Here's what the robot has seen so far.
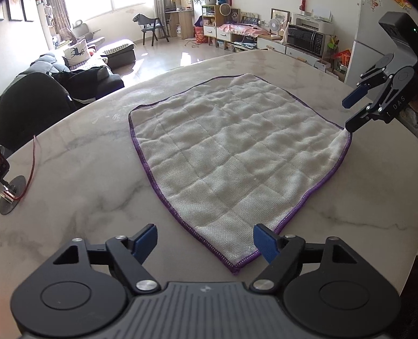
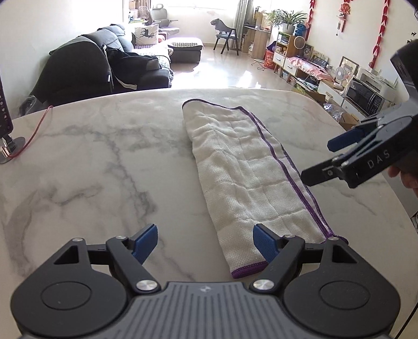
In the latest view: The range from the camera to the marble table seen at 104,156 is 0.3 m.
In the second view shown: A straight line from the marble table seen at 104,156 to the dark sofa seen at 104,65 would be 0.8 m long.
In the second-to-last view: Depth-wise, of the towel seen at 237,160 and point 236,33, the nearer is the towel seen at 237,160.
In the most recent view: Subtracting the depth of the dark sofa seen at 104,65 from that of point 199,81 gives 1.6 m.
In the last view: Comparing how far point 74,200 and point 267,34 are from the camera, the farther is point 267,34.
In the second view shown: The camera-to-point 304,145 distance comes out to 0.3 m.
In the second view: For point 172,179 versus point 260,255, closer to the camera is point 260,255.
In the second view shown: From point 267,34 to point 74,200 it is 4.4 m.
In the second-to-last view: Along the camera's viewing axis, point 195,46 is 3.1 m out.
